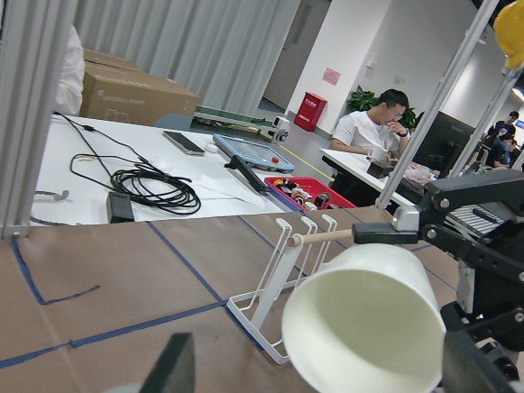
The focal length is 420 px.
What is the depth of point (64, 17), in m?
0.492
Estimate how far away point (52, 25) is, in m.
0.487
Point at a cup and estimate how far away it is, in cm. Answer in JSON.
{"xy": [363, 326], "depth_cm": 25.2}
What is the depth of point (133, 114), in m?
3.035
